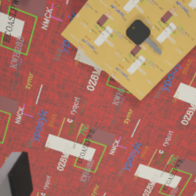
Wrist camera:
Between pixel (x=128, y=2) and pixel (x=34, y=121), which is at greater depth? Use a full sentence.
When pixel (x=128, y=2) and pixel (x=34, y=121) are compared by camera distance, the farther is pixel (x=34, y=121).
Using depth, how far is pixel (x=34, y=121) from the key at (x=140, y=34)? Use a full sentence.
Pixel (x=34, y=121) and the key at (x=140, y=34) are 22.7 centimetres apart.
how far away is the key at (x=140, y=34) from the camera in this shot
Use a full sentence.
In camera coordinates, the key at (x=140, y=34) has a depth of 35.6 centimetres.
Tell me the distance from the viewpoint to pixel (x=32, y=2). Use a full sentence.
The scene depth at pixel (x=32, y=2) is 39.4 centimetres.
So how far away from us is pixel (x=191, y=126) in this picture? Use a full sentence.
From where the picture was taken, pixel (x=191, y=126) is about 44.5 centimetres away.
